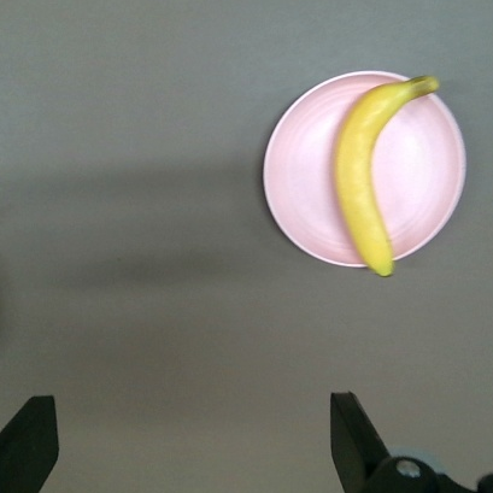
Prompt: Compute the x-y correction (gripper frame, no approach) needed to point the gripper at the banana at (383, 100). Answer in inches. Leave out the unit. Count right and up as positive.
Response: [6.4, 5.9]

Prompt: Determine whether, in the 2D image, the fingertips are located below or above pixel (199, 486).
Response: above

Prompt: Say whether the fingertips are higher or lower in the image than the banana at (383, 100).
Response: lower

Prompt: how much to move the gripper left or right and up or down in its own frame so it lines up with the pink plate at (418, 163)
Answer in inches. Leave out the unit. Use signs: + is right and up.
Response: [8.4, 3.7]

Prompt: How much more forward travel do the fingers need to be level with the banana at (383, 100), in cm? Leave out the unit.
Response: 28.9

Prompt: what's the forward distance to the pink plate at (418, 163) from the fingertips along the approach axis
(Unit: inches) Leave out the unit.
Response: 12.7

